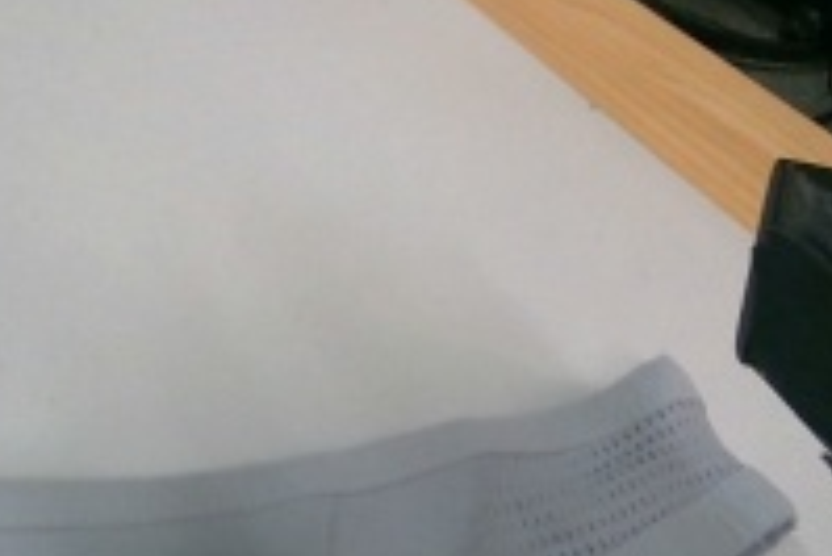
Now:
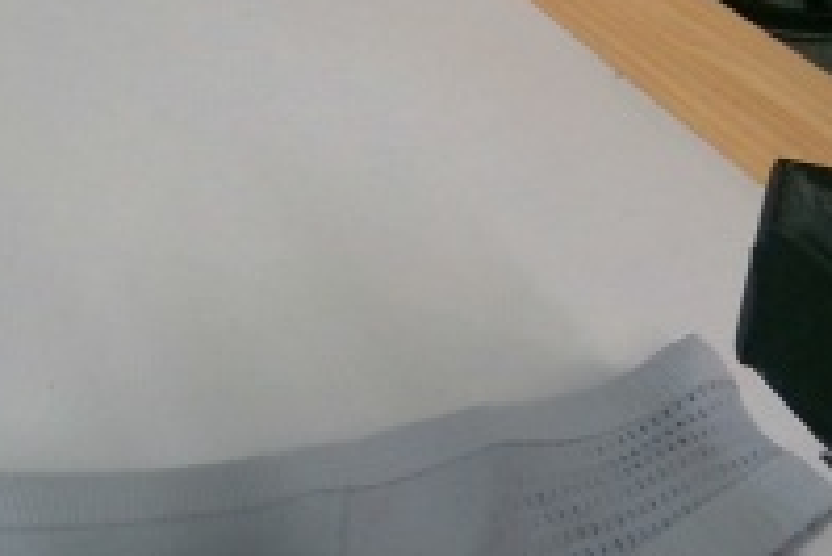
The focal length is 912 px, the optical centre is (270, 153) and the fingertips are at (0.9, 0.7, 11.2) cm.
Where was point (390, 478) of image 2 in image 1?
[377, 485]
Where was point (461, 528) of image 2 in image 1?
[444, 532]
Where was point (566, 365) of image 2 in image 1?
[544, 383]
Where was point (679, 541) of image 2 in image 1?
[646, 547]
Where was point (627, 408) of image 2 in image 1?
[601, 423]
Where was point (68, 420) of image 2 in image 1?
[65, 430]
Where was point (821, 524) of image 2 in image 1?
[778, 535]
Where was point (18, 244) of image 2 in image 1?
[16, 261]
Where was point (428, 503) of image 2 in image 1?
[412, 509]
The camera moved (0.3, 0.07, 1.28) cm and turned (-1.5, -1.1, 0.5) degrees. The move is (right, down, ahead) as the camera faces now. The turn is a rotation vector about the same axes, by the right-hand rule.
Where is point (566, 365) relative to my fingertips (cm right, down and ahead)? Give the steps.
Match in image 1: (544, 383)
Lens distortion: small
Without the rotation = (544, 383) rotated by (1.5, 1.1, -0.5) degrees = (563, 357)
Disparity in y = 357 - 365 = -8 px, too small to triangulate
Depth by eye ≈ 24.3 cm
Right of the camera = (x - centre x) × depth / focal length = (566 - 270) × 24.3 / 912 = 7.9 cm
Down from the camera = (y - centre y) × depth / focal length = (365 - 153) × 24.3 / 912 = 5.6 cm
From the fingertips = (right, down, depth) - fingertips = (7.9, 5.6, 24.3) - (0.9, 0.7, 11.2) = (7.0, 4.9, 13.1) cm
Between the fingers? no
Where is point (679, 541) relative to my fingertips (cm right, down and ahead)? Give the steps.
Match in image 1: (646, 547)
Lens distortion: small
Without the rotation = (646, 547) rotated by (1.5, 1.1, -0.5) degrees = (666, 519)
Disparity in y = 519 - 541 = -22 px
Pixels from centre = 519 - 153 = 366 px
Depth = (focal length × move down - pixels from centre × move ahead) / disparity = (912 × 0.07 - 366 × 1.28) / (-22) = (63.84 - 468.48) / (-22) = -404.64 / (-22) = 18.4 cm
Right of the camera = (x - centre x) × depth / focal length = (679 - 270) × 18.4 / 912 = 8.3 cm
Down from the camera = (y - centre y) × depth / focal length = (541 - 153) × 18.4 / 912 = 7.8 cm
From the fingertips = (right, down, depth) - fingertips = (8.3, 7.8, 18.4) - (0.9, 0.7, 11.2) = (7.4, 7.1, 7.2) cm
Between the fingers? no
